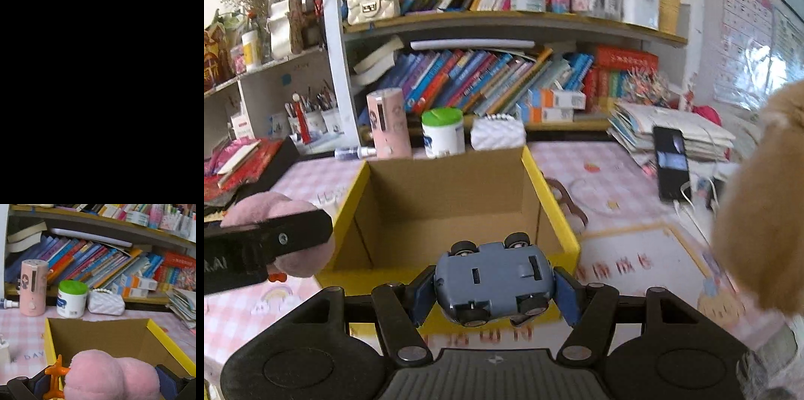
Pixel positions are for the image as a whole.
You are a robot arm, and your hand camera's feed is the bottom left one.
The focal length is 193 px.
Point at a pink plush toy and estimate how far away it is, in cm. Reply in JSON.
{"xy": [111, 389], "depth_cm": 11.3}
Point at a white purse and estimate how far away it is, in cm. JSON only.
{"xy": [106, 302], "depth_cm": 65.7}
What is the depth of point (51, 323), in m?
0.364
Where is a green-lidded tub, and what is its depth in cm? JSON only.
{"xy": [72, 301], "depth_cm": 57.9}
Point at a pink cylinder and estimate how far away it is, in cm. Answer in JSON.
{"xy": [32, 287], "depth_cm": 52.2}
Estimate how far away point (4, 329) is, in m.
0.483
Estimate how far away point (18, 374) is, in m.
0.363
